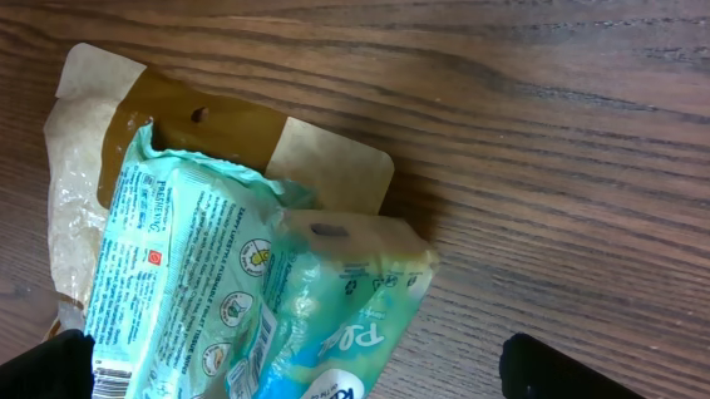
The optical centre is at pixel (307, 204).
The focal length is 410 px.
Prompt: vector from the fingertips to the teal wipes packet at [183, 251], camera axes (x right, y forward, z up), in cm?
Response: (-4.3, 4.7, 1.8)

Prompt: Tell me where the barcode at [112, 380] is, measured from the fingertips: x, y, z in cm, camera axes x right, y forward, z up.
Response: (-7.4, 5.9, -3.2)

